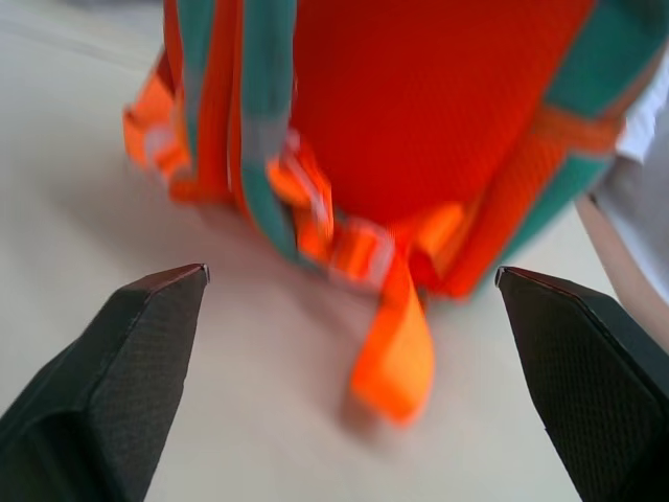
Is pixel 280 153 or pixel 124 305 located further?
pixel 280 153

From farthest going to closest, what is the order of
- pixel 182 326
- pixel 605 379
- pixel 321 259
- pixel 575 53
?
pixel 321 259 > pixel 575 53 > pixel 182 326 > pixel 605 379

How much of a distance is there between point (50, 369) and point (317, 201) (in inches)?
4.70

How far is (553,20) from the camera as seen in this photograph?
0.425 ft

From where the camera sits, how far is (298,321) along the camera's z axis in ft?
0.691

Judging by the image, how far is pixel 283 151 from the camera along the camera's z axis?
6.26 inches

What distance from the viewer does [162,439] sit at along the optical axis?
0.257 ft

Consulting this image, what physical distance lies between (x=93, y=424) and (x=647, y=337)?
84mm

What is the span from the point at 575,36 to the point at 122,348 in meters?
0.156

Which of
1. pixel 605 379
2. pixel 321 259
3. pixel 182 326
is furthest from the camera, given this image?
pixel 321 259

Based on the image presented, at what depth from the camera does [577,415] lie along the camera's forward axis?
7.0 cm

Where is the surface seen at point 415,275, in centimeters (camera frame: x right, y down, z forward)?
(4.2, 1.2, 20.1)

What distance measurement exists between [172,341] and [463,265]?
149mm

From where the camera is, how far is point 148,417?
2.80 inches

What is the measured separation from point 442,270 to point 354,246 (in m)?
0.047

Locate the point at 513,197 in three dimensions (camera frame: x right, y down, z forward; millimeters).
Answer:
(78, -22, 173)

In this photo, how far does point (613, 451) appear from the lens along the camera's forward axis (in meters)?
0.062

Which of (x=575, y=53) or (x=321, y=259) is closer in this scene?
(x=575, y=53)

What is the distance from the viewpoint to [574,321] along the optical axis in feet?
0.234

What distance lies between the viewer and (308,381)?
18.8 cm

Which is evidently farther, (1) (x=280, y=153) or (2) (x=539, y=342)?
(1) (x=280, y=153)

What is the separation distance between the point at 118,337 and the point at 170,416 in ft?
0.095

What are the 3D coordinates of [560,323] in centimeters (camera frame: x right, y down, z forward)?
(4.3, 1.4, 7.5)
